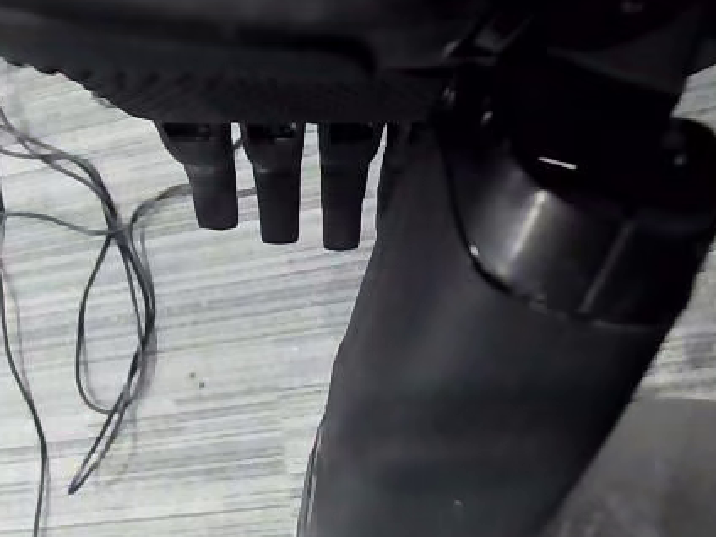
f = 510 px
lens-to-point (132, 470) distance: 0.623 metres
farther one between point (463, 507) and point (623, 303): Point (463, 507)
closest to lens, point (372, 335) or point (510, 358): Point (510, 358)
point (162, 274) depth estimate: 0.660 metres
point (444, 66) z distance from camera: 0.065 metres
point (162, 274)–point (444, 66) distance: 0.652 metres
